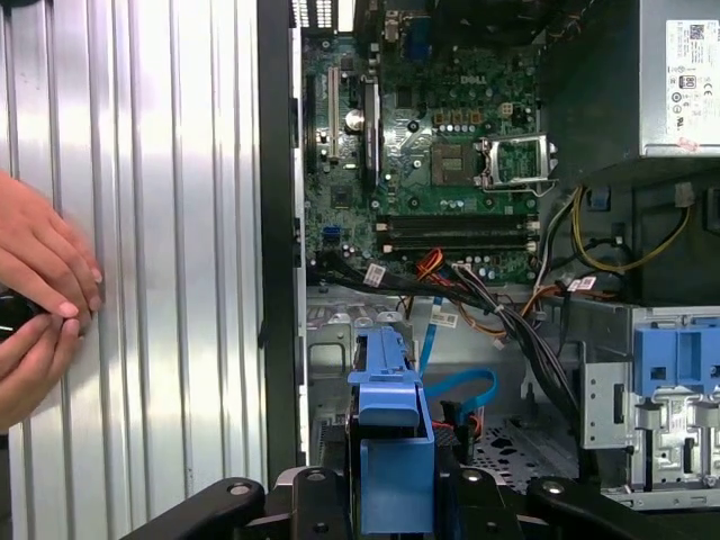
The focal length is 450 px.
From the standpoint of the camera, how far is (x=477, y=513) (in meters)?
0.096

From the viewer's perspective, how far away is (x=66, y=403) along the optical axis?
1.480 ft

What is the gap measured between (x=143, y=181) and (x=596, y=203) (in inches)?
18.20

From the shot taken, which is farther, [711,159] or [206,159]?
[206,159]

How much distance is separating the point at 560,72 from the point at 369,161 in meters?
0.206

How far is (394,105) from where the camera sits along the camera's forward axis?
1.431ft

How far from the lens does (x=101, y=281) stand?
44.7cm

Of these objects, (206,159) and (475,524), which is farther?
(206,159)

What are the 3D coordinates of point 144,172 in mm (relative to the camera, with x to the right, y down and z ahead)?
(-213, -102, 444)

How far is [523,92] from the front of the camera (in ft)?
1.447

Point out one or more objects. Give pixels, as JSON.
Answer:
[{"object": "blue flat cable", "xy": [492, 390]}]

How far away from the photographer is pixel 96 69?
1.436 ft

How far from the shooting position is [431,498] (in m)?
0.127

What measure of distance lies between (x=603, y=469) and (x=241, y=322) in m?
0.342

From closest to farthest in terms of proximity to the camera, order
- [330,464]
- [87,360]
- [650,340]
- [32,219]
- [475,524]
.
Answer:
[475,524], [330,464], [650,340], [32,219], [87,360]

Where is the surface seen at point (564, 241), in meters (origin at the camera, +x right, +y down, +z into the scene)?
(0.213, -0.035, 0.457)

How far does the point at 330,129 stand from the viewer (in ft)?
1.386

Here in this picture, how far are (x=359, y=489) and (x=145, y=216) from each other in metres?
0.399
